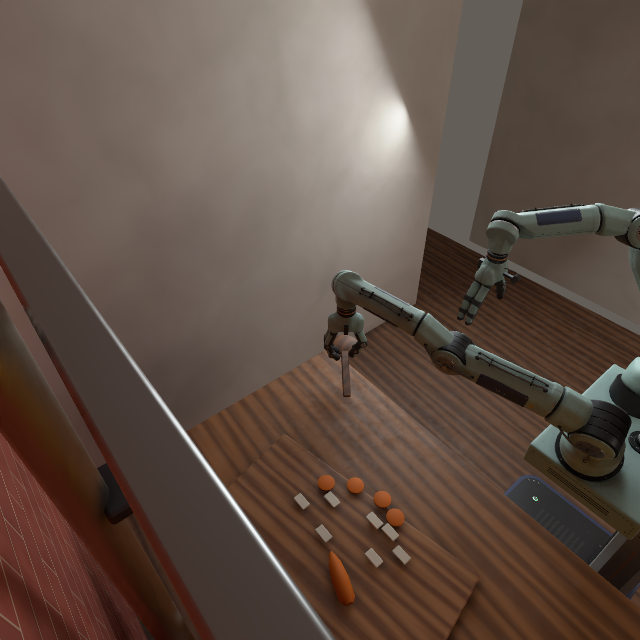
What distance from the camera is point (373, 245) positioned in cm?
279.0

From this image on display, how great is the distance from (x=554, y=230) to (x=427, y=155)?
5.077ft

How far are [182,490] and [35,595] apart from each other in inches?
23.64

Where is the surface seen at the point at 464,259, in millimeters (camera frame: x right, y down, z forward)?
(1182, -495, 3903)

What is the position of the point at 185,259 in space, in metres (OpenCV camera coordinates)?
(-0.566, -0.254, 2.006)

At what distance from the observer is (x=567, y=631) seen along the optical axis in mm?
1123

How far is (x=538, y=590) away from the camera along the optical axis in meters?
1.190

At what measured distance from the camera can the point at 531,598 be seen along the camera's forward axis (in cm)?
117.7

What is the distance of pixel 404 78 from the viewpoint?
2.274 meters

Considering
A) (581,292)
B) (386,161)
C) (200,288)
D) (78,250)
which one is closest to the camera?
(78,250)

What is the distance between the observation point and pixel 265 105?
1.877m

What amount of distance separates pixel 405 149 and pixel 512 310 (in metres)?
1.519

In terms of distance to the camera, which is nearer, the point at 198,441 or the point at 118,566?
the point at 118,566

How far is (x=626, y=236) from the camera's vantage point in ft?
4.202

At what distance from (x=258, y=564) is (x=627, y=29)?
133.77 inches

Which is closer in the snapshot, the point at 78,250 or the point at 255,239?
the point at 78,250

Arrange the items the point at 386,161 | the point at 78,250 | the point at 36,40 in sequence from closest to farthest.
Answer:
1. the point at 36,40
2. the point at 78,250
3. the point at 386,161

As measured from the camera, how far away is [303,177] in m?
2.188

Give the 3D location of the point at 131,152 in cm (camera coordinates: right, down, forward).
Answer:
(-64.9, -57.6, 164.1)

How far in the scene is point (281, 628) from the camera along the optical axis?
0.891 feet

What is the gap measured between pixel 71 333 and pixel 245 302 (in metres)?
1.905

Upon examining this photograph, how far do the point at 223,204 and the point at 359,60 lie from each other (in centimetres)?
85.8

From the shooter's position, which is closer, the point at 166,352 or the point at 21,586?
the point at 21,586
